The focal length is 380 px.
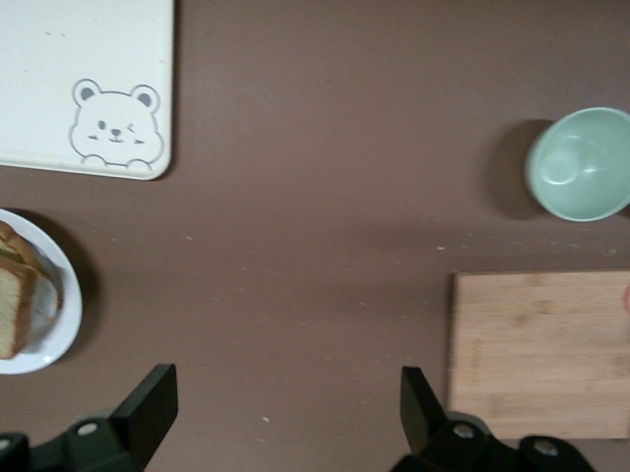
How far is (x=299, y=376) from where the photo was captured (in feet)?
1.73

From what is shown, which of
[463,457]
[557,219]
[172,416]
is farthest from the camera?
[557,219]

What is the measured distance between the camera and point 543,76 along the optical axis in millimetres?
436

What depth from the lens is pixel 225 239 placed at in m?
0.49

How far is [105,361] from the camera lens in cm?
53.6

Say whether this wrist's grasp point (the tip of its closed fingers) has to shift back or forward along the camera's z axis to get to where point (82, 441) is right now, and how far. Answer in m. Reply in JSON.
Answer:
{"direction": "back", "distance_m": 0.063}

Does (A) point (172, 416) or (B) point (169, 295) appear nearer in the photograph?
(A) point (172, 416)

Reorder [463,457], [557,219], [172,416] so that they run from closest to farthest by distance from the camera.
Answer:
[463,457] < [172,416] < [557,219]

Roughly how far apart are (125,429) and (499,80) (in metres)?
0.49

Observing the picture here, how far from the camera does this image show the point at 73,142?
1.542ft

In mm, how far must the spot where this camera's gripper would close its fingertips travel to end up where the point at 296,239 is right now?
330

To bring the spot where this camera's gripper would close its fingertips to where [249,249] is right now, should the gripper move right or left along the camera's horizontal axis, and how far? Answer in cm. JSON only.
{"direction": "left", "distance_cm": 7.7}

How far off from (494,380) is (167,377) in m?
0.48

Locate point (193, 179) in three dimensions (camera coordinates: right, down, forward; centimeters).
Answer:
(-15.6, -7.3, 47.8)

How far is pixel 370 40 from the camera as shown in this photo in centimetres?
43.7

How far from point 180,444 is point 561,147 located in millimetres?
647

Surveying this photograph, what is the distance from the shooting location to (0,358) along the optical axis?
447 mm

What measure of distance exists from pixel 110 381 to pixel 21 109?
37.9 centimetres

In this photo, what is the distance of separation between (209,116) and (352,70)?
7.11 inches

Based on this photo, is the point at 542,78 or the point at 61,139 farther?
the point at 61,139

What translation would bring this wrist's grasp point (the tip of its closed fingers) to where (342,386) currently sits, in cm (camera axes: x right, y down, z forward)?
(4.5, 14.8, 36.5)

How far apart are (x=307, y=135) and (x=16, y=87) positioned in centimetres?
36.1

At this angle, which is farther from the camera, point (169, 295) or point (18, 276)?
point (169, 295)

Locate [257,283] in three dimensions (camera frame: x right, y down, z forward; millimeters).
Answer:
(-79, 61, 503)

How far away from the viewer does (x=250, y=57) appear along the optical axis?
1.463 ft

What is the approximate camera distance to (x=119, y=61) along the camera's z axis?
0.45 metres

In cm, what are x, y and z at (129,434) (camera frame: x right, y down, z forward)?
(-5.6, 5.9, 11.3)
